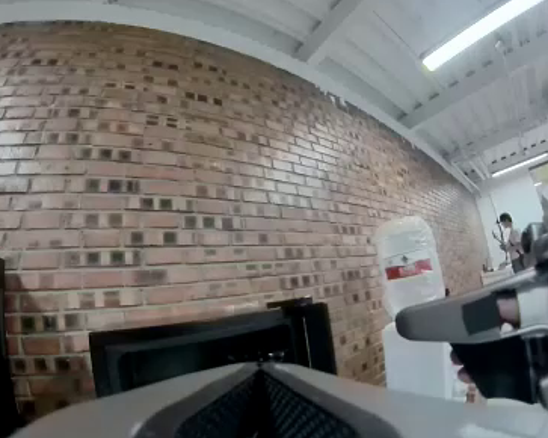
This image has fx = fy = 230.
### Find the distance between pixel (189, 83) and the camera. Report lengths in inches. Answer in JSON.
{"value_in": 37.3}

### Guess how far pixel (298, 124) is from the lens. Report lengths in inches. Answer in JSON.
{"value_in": 49.5}

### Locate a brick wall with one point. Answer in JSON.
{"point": [141, 174]}

